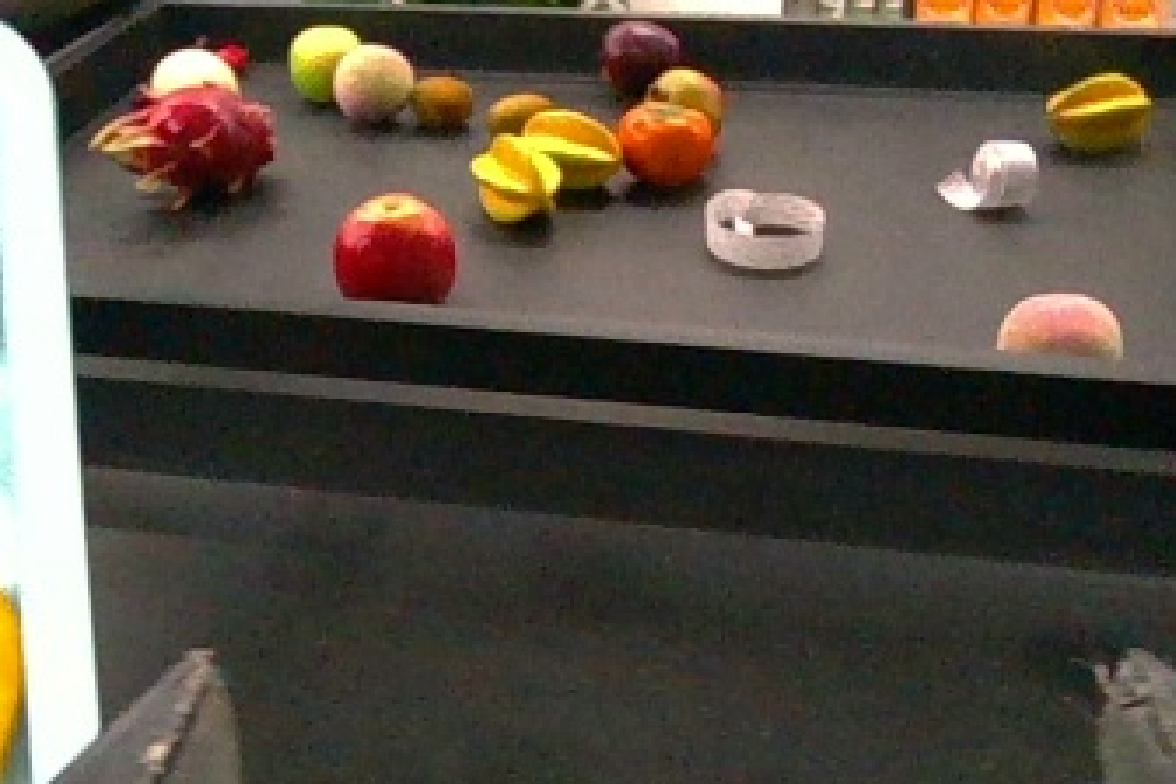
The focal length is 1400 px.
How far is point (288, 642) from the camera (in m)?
0.756
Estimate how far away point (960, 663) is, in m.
0.732
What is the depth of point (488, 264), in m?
1.170
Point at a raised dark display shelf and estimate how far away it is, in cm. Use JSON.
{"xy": [873, 271], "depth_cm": 114.1}
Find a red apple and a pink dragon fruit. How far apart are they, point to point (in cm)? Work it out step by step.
Red apple: at (397, 250), depth: about 105.5 cm
Pink dragon fruit: at (190, 145), depth: about 123.3 cm
Difference across the image: about 22.7 cm
Depth difference = 123.3 - 105.5 = 17.8 cm
Distance = sqrt(difference across the image^2 + depth difference^2) = sqrt(22.7^2 + 17.8^2) = 28.8 cm
